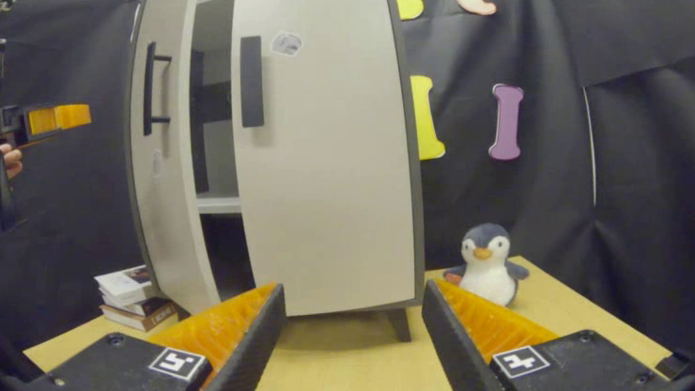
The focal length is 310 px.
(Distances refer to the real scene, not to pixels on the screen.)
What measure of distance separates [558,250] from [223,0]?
114.6cm

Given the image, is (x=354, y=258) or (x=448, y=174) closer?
(x=354, y=258)

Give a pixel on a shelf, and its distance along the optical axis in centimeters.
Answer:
[219, 203], 43.3 centimeters

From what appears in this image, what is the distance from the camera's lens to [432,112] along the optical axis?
0.780 meters

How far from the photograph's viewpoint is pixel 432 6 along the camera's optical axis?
0.732 meters

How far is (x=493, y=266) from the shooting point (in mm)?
517

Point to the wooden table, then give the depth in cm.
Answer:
(356,386), 37.2 cm

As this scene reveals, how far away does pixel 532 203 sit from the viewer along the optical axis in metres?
0.803

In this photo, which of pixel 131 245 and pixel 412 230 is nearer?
pixel 412 230

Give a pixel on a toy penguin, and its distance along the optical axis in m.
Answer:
(488,264), 0.519 m

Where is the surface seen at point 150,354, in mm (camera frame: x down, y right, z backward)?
(62, -64, -69)

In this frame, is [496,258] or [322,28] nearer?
[322,28]

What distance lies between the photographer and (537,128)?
2.478 feet

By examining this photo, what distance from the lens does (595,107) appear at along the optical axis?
2.082 ft

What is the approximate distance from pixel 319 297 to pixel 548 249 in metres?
0.824

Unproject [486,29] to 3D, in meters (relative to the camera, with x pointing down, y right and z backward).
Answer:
(-0.567, 0.435, -0.717)

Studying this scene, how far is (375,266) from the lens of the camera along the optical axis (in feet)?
1.240

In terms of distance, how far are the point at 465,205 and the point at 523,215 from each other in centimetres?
20.6

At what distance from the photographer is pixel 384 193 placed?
0.374 meters

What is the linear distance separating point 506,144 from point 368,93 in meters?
0.613
